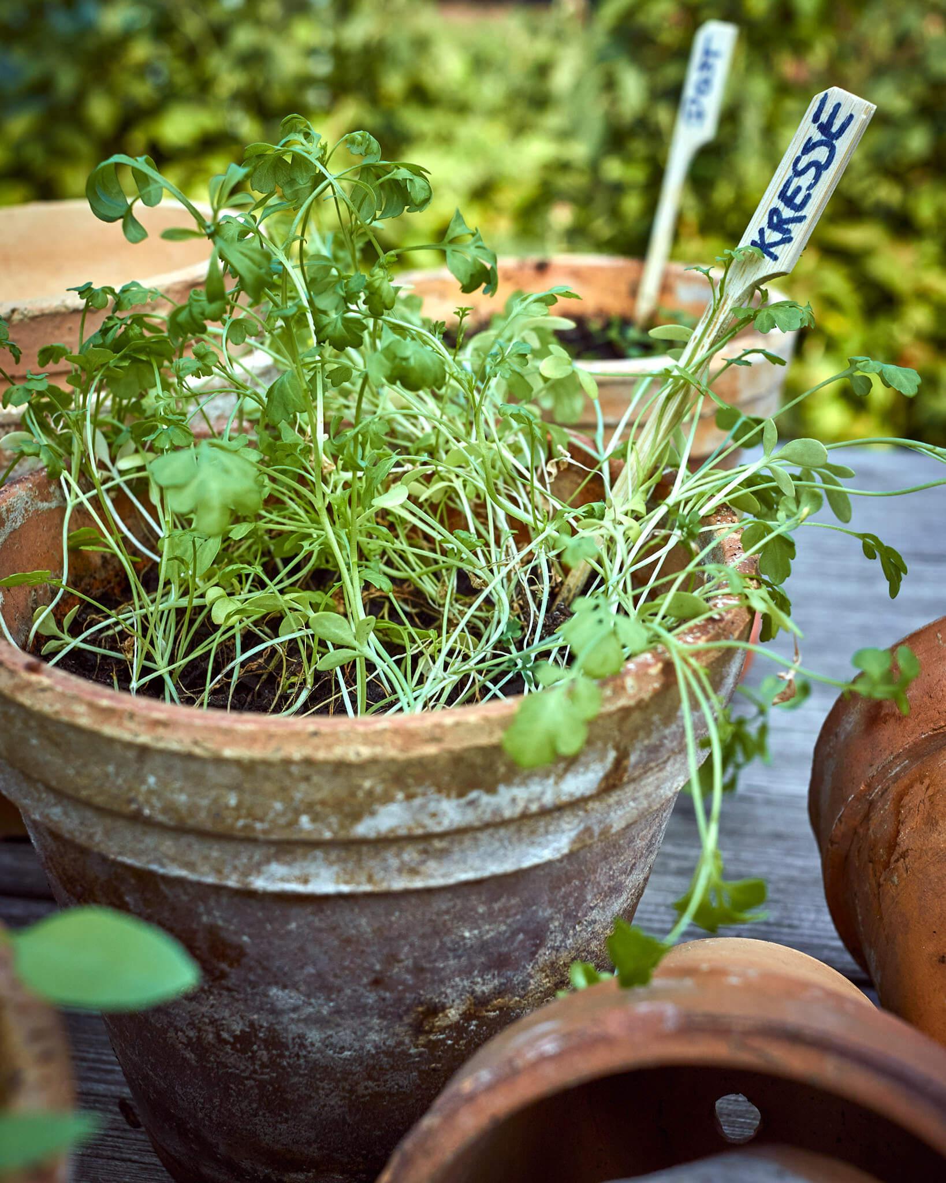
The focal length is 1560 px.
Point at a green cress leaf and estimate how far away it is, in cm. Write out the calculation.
Location: (102, 959)
Edge pixels: (14, 950), (199, 974)
Size in the image = √((199 − 14)² + (974 − 950)²) = 187 px
True size ≈ 2.5 cm
Distance = focal length × true size / size in the image = 1560 × 2.5 / 187 = 20.9 cm
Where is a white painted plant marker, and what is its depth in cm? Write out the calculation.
Location: (751, 271)
Edge pixels: (556, 605), (854, 97)
Size in the image = √((854 − 556)² + (605 − 97)²) = 589 px
True size ≈ 11.5 cm
Distance = focal length × true size / size in the image = 1560 × 11.5 / 589 = 30.5 cm
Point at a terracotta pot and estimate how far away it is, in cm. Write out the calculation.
Location: (617, 301)
Edge pixels: (408, 272), (781, 382)
Size in the image = √((781 − 408)² + (382 − 272)²) = 389 px
True size ≈ 13.3 cm
Distance = focal length × true size / size in the image = 1560 × 13.3 / 389 = 53.3 cm
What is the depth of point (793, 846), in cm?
42.5
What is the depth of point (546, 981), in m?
0.295
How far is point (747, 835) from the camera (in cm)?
42.9
